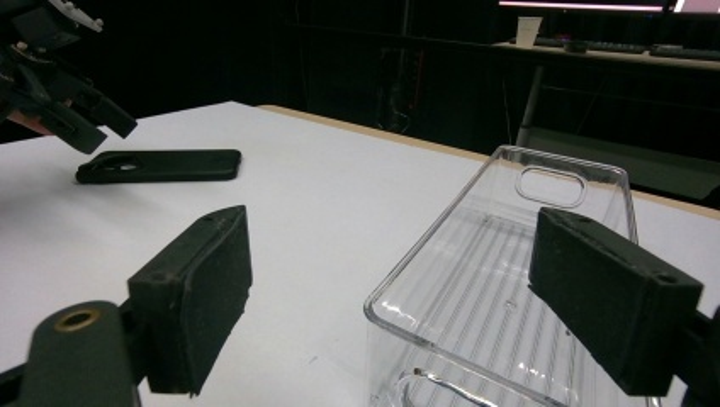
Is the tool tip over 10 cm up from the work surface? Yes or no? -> yes
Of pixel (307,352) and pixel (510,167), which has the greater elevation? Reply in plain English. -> Of pixel (307,352) and pixel (510,167), pixel (510,167) is higher.
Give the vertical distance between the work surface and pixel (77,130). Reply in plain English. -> Pixel (77,130) is 8.0 cm above the work surface.
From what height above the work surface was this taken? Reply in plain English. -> The lens's height over the work surface is 17.6 cm.
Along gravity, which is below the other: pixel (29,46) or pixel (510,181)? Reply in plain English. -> The one that's lower is pixel (510,181).
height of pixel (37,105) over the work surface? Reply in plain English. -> Measured up from the work surface, pixel (37,105) is at 10.1 cm.
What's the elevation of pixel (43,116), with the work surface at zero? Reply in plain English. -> Relative to the work surface, the height of pixel (43,116) is 9.2 cm.
